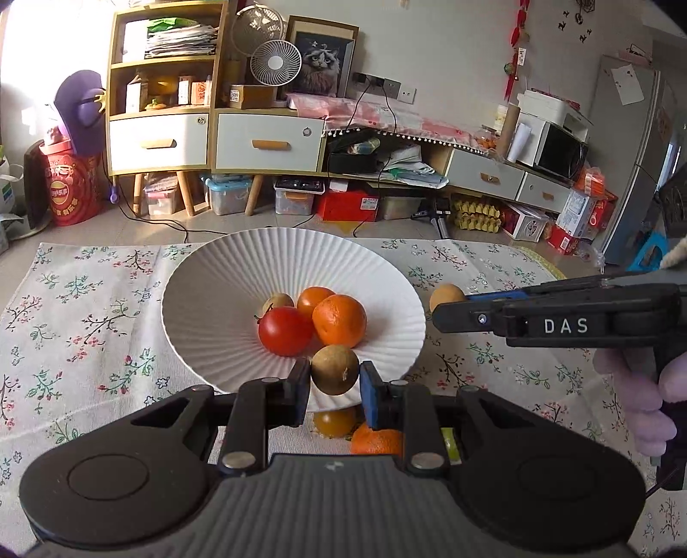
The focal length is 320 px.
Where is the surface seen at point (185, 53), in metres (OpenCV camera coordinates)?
(-0.454, -0.739, 0.692)

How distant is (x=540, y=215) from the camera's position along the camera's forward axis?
4.802ft

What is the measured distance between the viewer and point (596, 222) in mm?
1417

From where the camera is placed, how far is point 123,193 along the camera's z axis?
98.8 centimetres

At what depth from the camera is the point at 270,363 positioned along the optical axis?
0.734 ft

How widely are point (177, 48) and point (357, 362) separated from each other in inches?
41.71

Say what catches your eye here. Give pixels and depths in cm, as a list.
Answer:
- brown fruit (335, 369): 14.5 cm
- white bowl (215, 301): 25.4 cm
- flowered tablecloth (86, 326): 22.2 cm

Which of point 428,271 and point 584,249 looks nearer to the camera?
point 428,271

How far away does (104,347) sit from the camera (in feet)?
0.69

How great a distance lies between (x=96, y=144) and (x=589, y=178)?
7.728 ft

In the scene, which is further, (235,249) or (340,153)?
(340,153)

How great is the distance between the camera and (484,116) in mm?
1325

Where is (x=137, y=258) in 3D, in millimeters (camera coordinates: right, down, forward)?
(-223, -41, 312)

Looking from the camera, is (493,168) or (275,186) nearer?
(275,186)

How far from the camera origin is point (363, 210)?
4.033 ft

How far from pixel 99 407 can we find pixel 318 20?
54.06 inches

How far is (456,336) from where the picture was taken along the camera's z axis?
0.993ft

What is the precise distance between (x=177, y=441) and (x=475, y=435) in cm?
7.2
